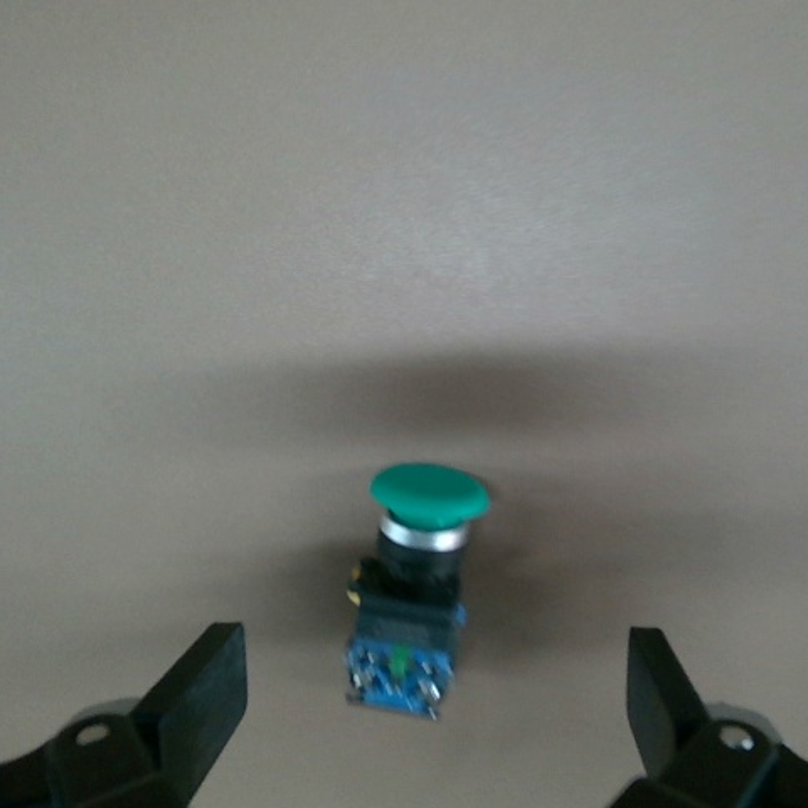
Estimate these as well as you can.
Sideways, where's the green cap @ [426, 497] compared to the fingertips? 0.7 cm left
Teleop question: on the wrist feed, do I drive up or down to aim at the green cap @ [426, 497]? up
From the fingertips, how far forward (along the gripper axis) is the green cap @ [426, 497]? 4.4 cm
